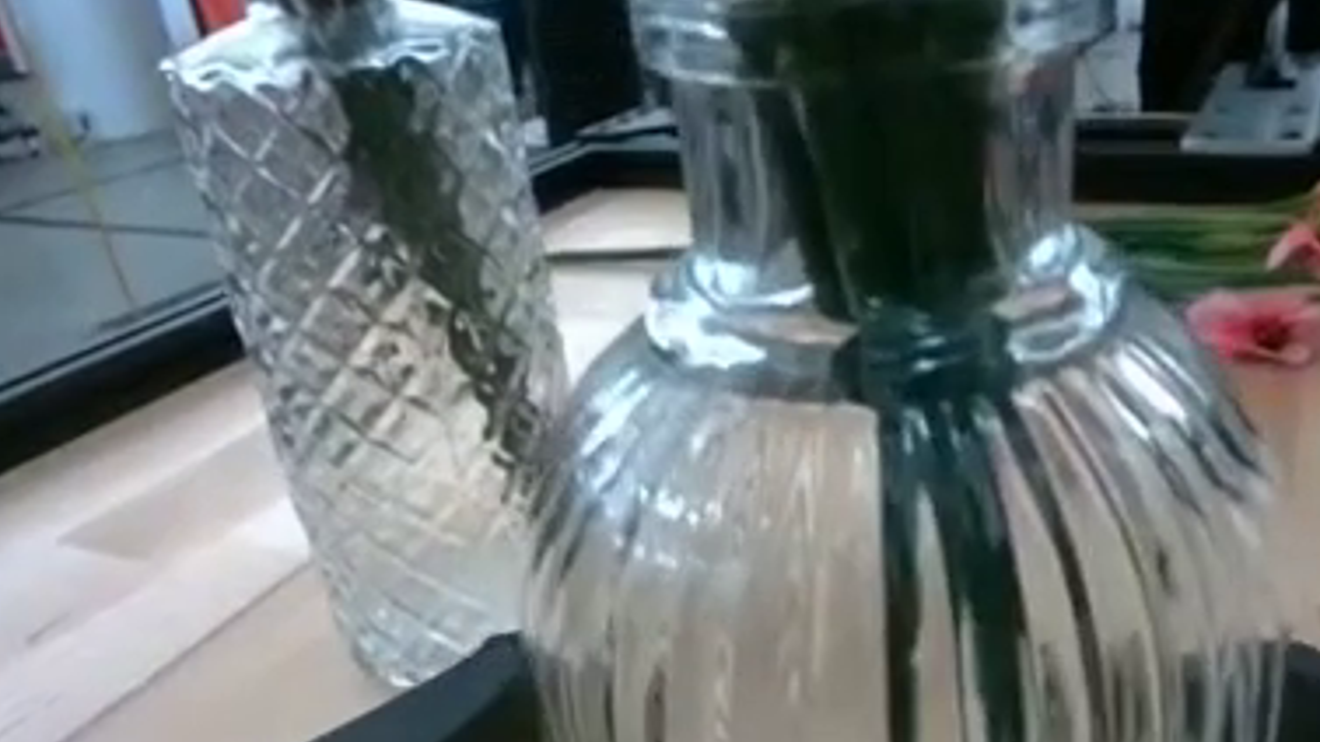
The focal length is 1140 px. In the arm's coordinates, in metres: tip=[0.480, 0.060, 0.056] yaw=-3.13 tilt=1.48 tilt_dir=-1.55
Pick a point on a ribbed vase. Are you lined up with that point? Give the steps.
Ribbed vase: at (887, 547)
Where the gripper would land if lowered vertically: below the image
Gap right in the image ≈ -0.002 m
Gap up in the image ≈ -0.026 m, ignoring height (the point only appears above the landing spot because of the viewpoint)
Image right, in the arm's axes = (cos(yaw), sin(yaw)) = (cos(-3.13), sin(-3.13)) = (-1.000, -0.012)
Image up, in the arm's axes = (-sin(yaw), cos(yaw)) = (0.012, -1.000)
Move = gap right × image right + gap up × image up = -0.002 × (-1.000, -0.012) + (-0.026) × (0.012, -1.000) = (0.002, 0.026) m
Goal = tip + move = (0.480, 0.060) + (0.002, 0.026) = (0.482, 0.086) m
Length of the move = √(0.002² + 0.026²) = 0.026 m
Lined up (within 0.02 m)? 0.026 ≥ 0.02, so no
